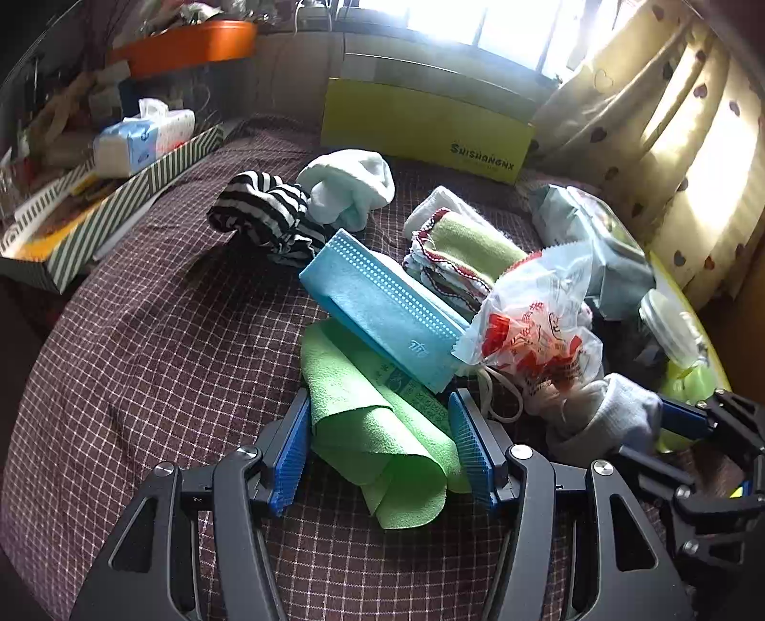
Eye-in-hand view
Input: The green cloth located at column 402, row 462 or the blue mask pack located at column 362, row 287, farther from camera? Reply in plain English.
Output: The blue mask pack, I'd say.
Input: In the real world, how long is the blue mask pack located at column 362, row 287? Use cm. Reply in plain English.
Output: Around 8.2 cm long.
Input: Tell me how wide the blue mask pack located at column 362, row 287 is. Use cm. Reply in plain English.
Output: Roughly 3.5 cm.
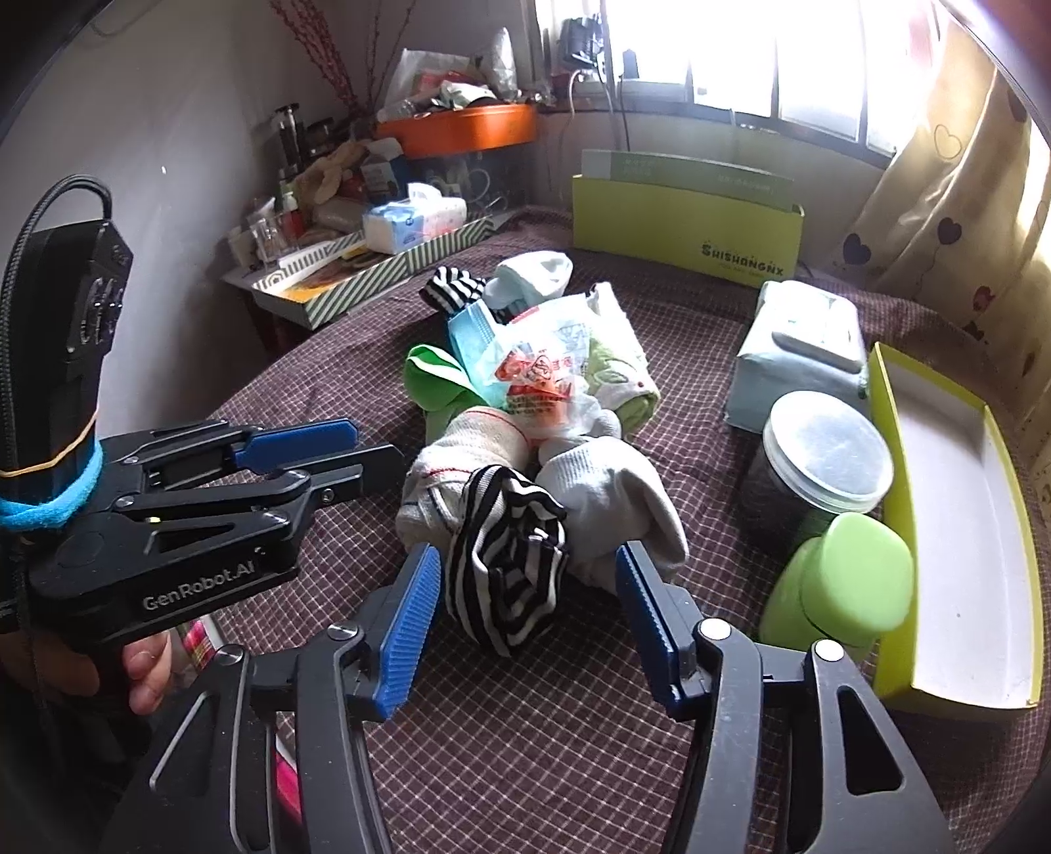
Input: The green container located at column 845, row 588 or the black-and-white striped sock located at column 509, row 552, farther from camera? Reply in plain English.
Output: The black-and-white striped sock, I'd say.
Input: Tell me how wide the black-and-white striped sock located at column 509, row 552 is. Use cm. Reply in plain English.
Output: Roughly 4.6 cm.
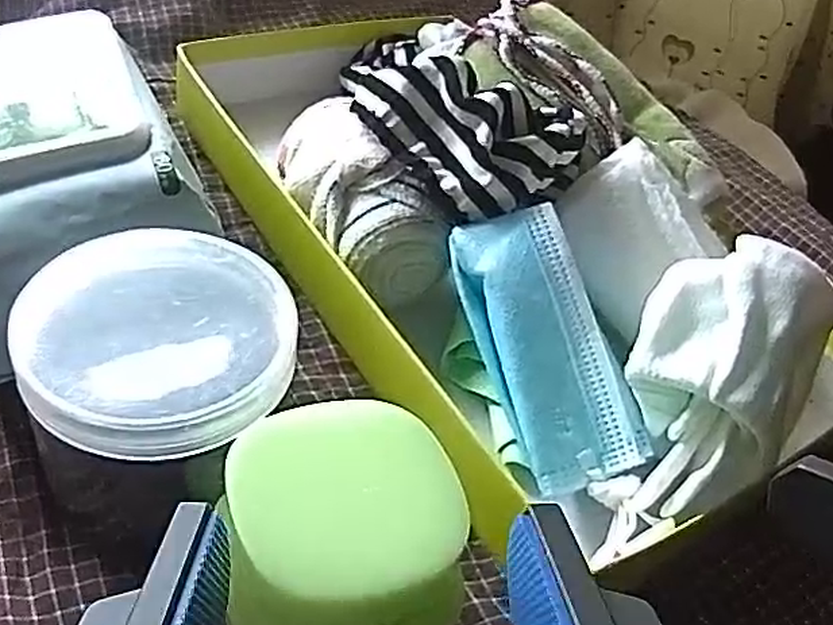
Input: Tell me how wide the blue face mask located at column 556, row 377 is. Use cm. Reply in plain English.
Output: Roughly 3.5 cm.
